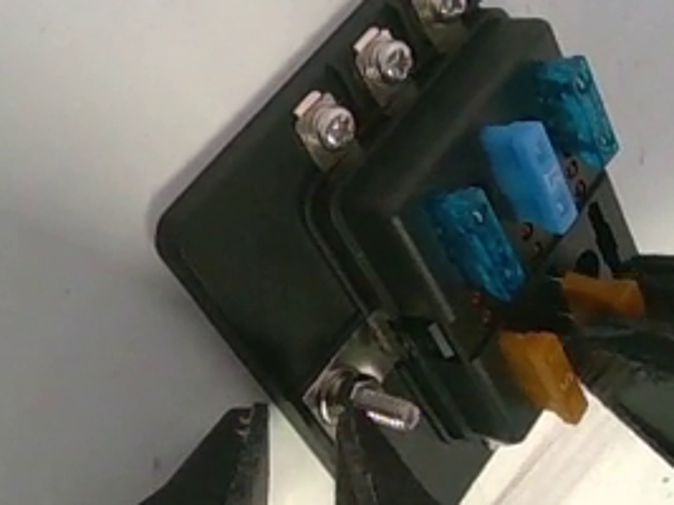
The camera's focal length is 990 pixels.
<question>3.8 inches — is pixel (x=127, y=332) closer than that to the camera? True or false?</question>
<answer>False</answer>
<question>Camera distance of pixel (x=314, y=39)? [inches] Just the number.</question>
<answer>5.6</answer>
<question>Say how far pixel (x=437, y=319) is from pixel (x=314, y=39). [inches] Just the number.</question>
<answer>1.7</answer>
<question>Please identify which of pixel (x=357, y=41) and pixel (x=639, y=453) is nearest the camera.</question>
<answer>pixel (x=357, y=41)</answer>
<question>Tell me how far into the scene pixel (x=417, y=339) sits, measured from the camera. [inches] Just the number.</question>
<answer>5.7</answer>
